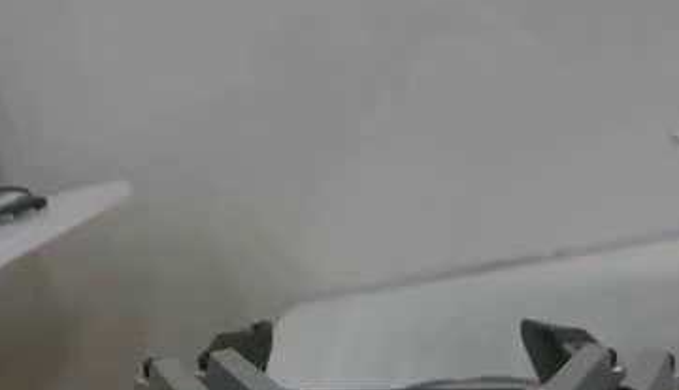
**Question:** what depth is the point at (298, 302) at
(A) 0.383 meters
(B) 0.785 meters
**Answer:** (B) 0.785 meters

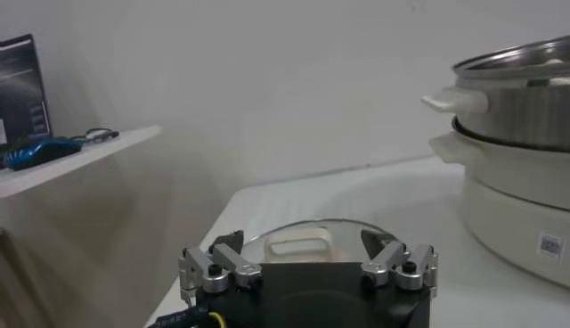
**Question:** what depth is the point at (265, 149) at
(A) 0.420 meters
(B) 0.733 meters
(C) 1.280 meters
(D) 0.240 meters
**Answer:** (B) 0.733 meters

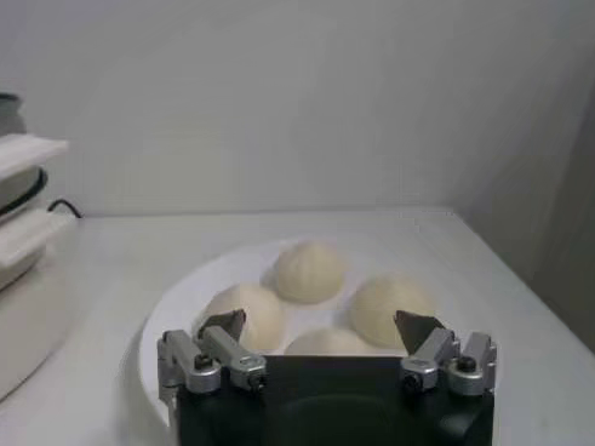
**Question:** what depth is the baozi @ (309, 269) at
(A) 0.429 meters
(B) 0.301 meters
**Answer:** (A) 0.429 meters

